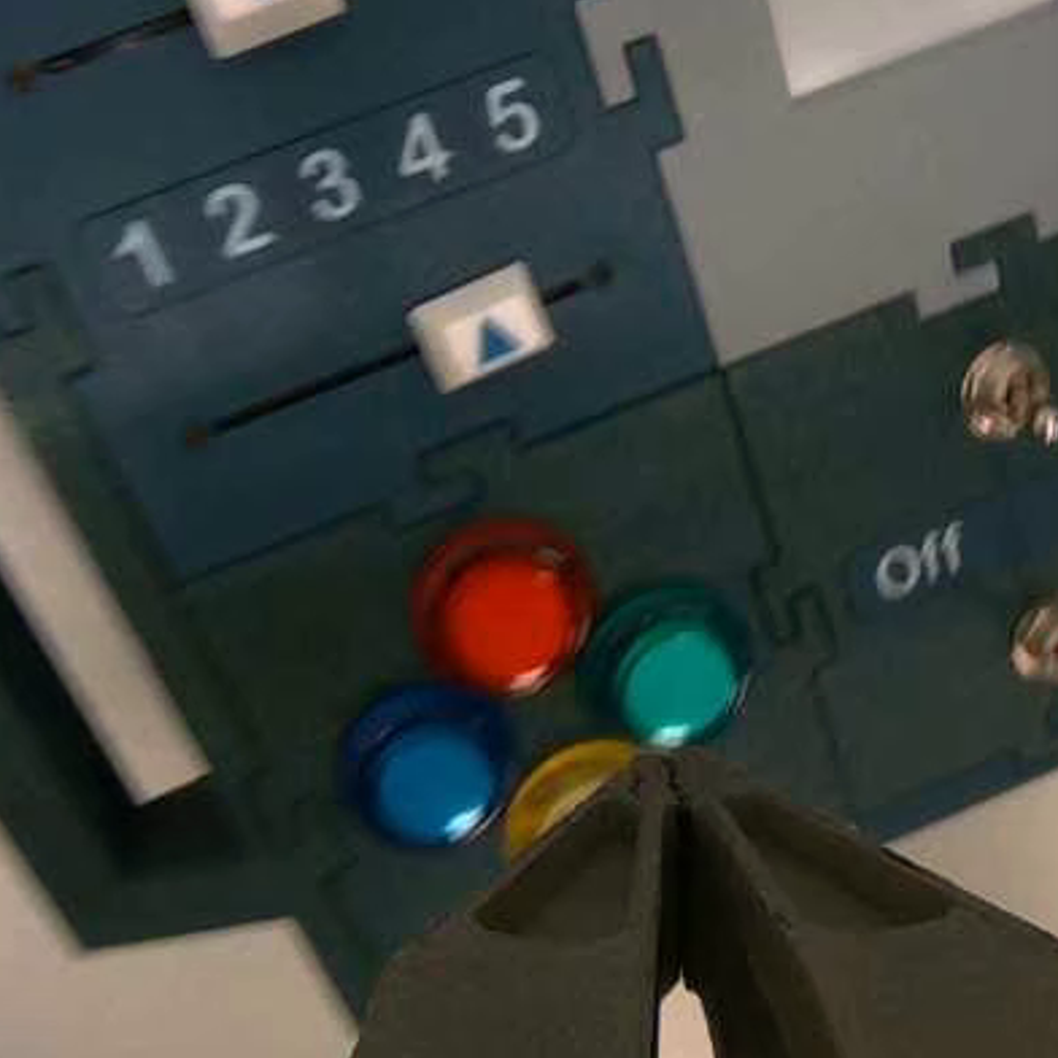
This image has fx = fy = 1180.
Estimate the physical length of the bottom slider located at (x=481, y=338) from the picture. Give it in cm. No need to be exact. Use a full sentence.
Tip to tip, the bottom slider located at (x=481, y=338) measures about 2 cm.

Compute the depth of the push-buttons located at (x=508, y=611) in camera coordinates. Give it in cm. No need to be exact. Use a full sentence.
Looking through the camera, the push-buttons located at (x=508, y=611) is about 20 cm away.

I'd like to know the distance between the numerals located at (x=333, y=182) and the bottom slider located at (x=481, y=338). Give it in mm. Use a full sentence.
The numerals located at (x=333, y=182) and the bottom slider located at (x=481, y=338) are 33 mm apart.

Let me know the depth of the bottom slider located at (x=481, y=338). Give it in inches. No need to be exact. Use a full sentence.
The bottom slider located at (x=481, y=338) lies at roughly 7 in from the camera.

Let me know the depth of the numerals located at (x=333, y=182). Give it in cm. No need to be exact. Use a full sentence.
Measured from the camera, the numerals located at (x=333, y=182) is 18 cm away.

